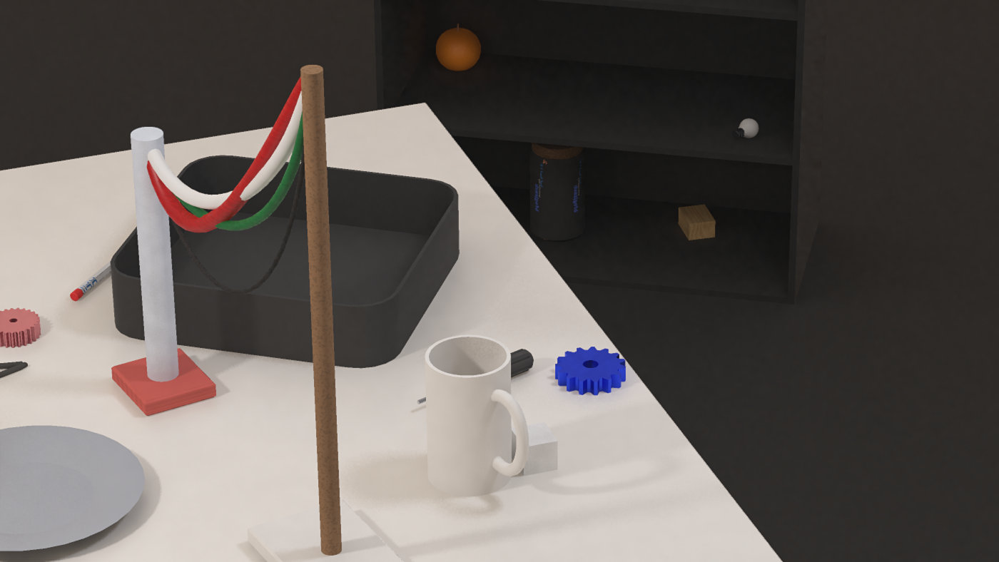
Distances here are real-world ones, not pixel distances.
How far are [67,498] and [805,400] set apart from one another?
5.256ft

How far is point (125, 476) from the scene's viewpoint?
8.703ft

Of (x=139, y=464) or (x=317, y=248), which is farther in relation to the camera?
(x=139, y=464)

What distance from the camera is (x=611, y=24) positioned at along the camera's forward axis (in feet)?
14.48

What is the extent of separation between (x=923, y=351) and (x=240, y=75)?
4.063 ft

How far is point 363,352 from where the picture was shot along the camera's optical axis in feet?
9.24

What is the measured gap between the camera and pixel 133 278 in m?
2.84

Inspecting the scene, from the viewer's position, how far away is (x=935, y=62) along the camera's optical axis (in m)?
4.93

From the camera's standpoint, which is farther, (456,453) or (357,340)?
(357,340)

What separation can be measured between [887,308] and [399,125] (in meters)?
1.21

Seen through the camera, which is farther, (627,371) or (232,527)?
(627,371)

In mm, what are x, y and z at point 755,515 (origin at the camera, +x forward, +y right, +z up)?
(3845, 295, -270)

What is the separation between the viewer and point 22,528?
2.60 meters

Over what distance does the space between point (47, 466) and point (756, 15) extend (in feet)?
5.40

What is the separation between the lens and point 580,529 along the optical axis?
2.60 metres

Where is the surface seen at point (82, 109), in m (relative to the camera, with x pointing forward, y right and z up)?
(4.816, -0.603, 0.248)

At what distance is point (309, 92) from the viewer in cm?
235.7
